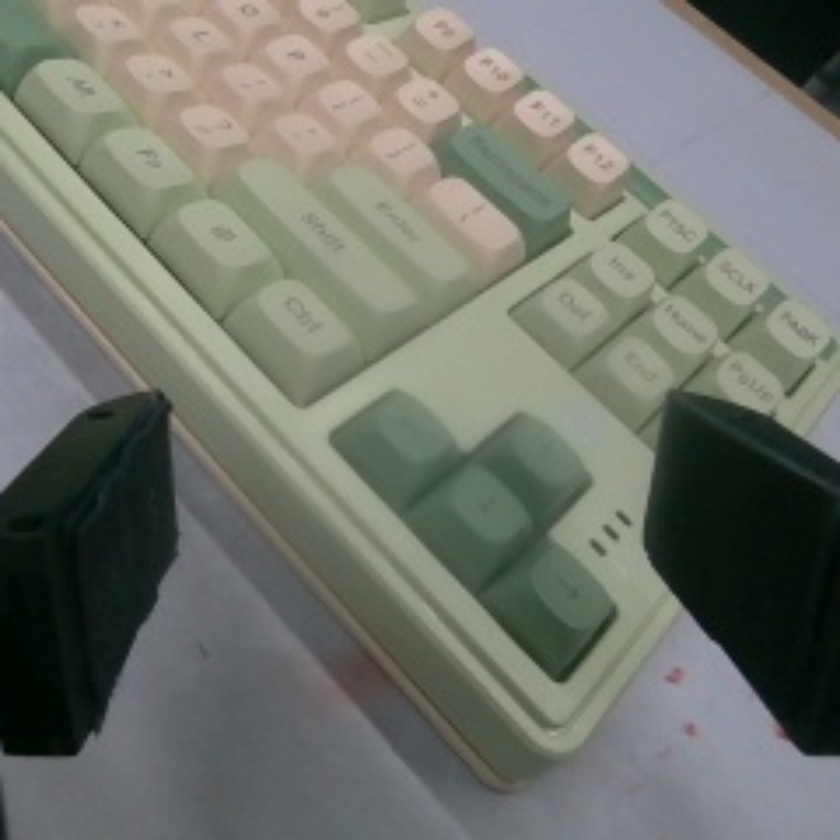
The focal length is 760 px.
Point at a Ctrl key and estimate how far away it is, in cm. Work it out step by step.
Pixel: (285, 323)
Opposite edges: (256, 295), (335, 384)
Size in pixels = √((335 − 256)² + (384 − 295)²) = 119 px
Real size ≈ 2.2 cm
Depth = focal length × real size ÷ size in pixels = 760 × 2.2 ÷ 119 = 14.1 cm
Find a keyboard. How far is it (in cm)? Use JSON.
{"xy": [365, 250], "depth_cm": 15.8}
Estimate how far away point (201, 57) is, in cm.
17.6
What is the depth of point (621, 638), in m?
0.134
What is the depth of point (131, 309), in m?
0.143
